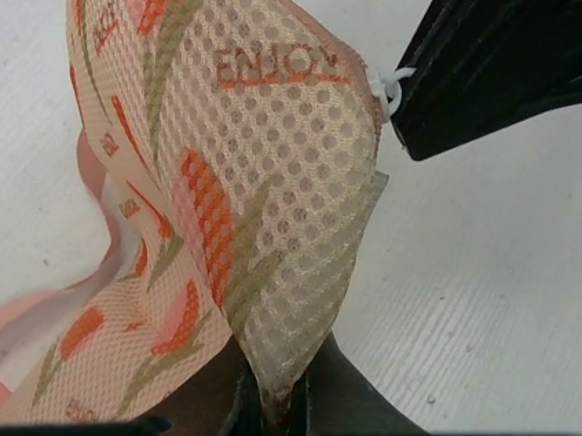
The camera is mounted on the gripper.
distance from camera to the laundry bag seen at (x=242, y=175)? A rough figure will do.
It's about 9 centimetres away.
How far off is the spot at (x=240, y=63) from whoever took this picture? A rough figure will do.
9 centimetres from the camera.
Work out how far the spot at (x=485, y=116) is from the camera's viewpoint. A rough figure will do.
Roughly 10 centimetres from the viewpoint.
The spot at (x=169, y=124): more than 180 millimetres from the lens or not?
No
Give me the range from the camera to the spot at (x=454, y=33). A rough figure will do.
Depth: 9 centimetres.
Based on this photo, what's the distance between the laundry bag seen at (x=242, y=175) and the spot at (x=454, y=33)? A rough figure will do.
My estimate is 4 centimetres.
